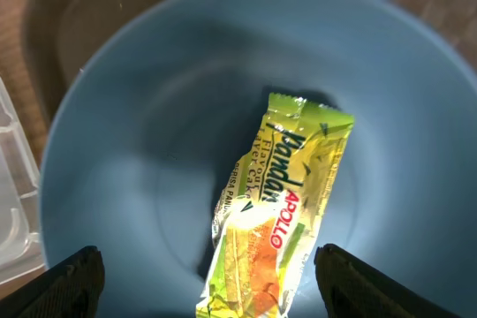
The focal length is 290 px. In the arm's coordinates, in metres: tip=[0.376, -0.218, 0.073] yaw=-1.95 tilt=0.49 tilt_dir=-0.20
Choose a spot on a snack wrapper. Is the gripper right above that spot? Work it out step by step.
Snack wrapper: at (274, 195)
Spot straight below the gripper: (215, 226)
Gap right in the image ≈ 0.030 m
Gap up in the image ≈ 0.016 m
Image right, in the arm's axes = (cos(yaw), sin(yaw)) = (cos(-1.95), sin(-1.95)) = (-0.370, -0.929)
Image up, in the arm's axes = (-sin(yaw), cos(yaw)) = (0.929, -0.370)
Move = gap right × image right + gap up × image up = 0.030 × (-0.370, -0.929) + 0.016 × (0.929, -0.370) = (0.004, -0.034) m
New position = tip + move = (0.376, -0.218) + (0.004, -0.034) = (0.380, -0.252) m
Length of the move = √(0.004² + (-0.034)²) = 0.034 m
Lined up (within 0.02 m)? 0.034 ≥ 0.02, so no
